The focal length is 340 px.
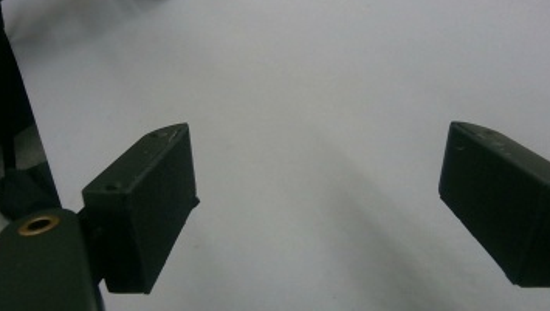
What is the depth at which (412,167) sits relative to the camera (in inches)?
6.42

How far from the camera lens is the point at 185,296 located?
0.16 metres

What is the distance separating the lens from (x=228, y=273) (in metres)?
0.16

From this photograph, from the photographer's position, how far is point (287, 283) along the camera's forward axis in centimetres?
15.2

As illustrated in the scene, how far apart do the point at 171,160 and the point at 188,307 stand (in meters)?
0.10

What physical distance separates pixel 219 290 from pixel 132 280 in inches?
3.62

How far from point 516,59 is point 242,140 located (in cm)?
16.3

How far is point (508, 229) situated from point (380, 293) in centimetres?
7.5

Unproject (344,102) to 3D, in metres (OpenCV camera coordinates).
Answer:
(0.042, -0.031, 0.198)

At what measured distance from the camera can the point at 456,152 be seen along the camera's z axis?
0.09 m

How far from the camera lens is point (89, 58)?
315mm

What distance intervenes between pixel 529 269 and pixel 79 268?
0.09 metres

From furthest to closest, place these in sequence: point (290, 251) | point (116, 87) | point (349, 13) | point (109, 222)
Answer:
point (116, 87)
point (349, 13)
point (290, 251)
point (109, 222)

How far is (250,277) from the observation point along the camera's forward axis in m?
0.16

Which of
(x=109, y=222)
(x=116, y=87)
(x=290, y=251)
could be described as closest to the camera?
(x=109, y=222)

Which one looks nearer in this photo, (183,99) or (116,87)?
(183,99)

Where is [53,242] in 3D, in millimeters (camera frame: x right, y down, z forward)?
(-41, 16, 65)

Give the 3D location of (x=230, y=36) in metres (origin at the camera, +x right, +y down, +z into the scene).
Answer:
(-0.036, -0.096, 0.270)

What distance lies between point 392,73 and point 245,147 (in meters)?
0.10

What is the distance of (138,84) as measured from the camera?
0.886 ft

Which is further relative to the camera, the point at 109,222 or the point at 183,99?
the point at 183,99

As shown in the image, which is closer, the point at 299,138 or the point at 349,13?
the point at 299,138

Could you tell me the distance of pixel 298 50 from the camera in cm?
23.7
